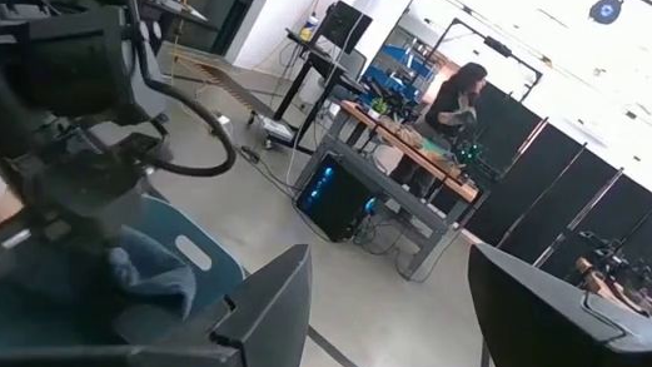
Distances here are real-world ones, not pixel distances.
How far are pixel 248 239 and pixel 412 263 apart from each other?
4.554ft

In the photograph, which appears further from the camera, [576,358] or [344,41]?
[344,41]

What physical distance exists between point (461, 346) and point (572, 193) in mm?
2286

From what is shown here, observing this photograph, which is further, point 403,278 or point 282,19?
point 282,19

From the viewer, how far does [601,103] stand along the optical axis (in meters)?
3.80

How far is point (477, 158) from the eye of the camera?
3.29m

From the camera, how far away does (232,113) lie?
402.1 cm

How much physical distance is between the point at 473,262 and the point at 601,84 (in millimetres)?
4697

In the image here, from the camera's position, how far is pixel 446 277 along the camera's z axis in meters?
3.62

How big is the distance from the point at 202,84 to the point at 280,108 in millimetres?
809

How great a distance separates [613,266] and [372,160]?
7.002 ft

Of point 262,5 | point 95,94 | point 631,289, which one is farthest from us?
point 262,5

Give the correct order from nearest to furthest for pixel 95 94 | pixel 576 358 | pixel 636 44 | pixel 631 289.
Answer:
pixel 576 358 < pixel 95 94 < pixel 631 289 < pixel 636 44

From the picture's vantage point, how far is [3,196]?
1.881 ft

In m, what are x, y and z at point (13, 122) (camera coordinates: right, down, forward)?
(-0.210, -0.041, 0.290)

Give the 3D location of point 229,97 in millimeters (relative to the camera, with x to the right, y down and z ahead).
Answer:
(-1000, -907, 4369)

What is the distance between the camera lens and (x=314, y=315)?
7.214 feet

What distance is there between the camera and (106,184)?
1.024 ft

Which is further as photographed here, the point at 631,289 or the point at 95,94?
the point at 631,289

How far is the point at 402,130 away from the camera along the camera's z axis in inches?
126.86

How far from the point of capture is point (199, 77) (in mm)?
4287

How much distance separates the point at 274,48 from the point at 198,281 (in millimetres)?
4959

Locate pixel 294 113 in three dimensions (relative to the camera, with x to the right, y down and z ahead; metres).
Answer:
(-0.317, -0.736, 4.321)
